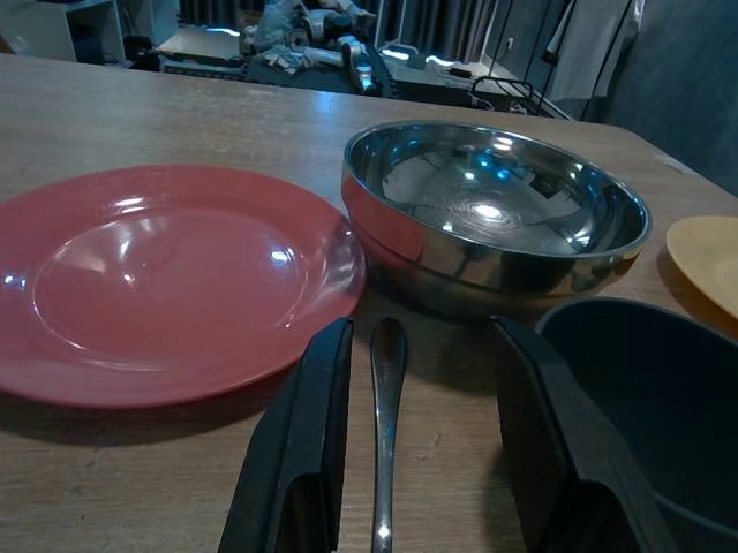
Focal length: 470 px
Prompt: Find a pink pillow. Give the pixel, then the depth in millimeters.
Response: no pink pillow in view

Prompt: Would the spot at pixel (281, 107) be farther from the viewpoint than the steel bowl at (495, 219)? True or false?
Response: true

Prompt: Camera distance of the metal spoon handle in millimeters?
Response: 212

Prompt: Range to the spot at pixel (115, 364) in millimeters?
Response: 194

